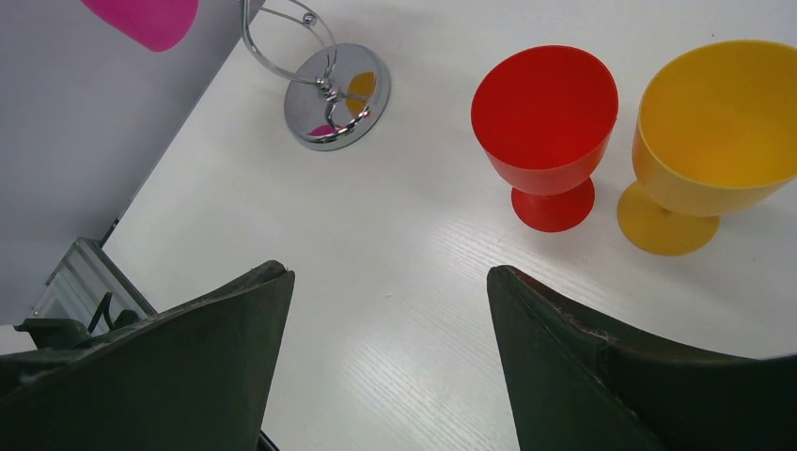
Query: With a barrier placed midway between the red plastic goblet and the yellow cup, which side of it in the image, left or right, would the arm reach to grab the yellow cup?
Result: Right.
Query: If the yellow cup stays put and the red plastic goblet is nudged so they touch, which way is the red plastic goblet nudged, left or right, as the camera sees it?
Result: Right.
